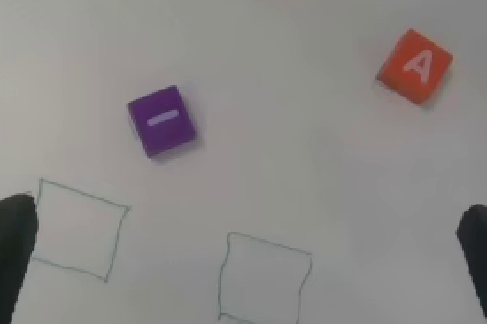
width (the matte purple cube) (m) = 0.030
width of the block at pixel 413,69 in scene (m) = 0.032
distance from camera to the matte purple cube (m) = 0.314
